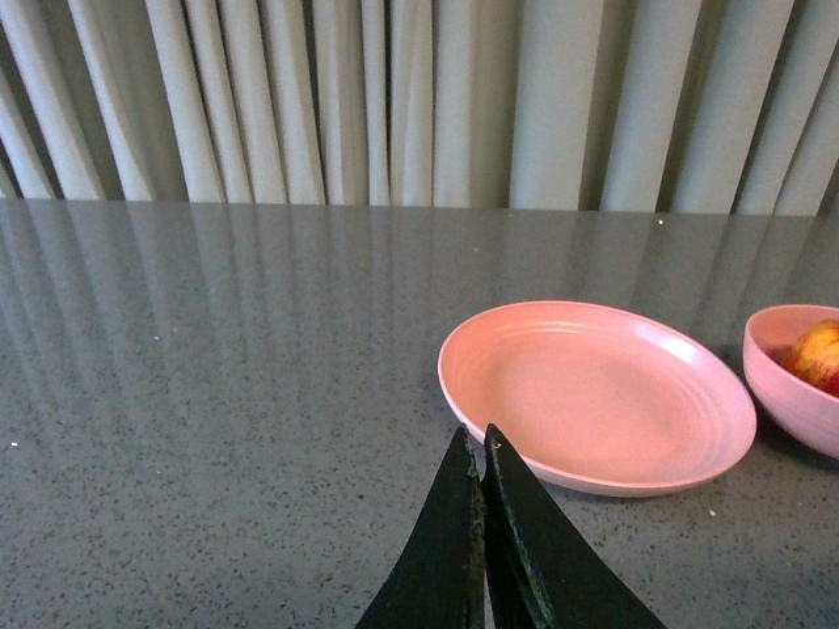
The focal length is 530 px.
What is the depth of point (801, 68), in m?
0.620
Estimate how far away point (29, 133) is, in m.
0.693
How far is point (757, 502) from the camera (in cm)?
28.3
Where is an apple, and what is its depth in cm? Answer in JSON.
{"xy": [810, 361], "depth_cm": 32.5}
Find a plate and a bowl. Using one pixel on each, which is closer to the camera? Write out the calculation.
Plate: pixel (612, 402), depth: about 35.1 cm
Bowl: pixel (802, 409), depth: about 28.3 cm
Comparison: 28.3 < 35.1
Closer to the camera: bowl
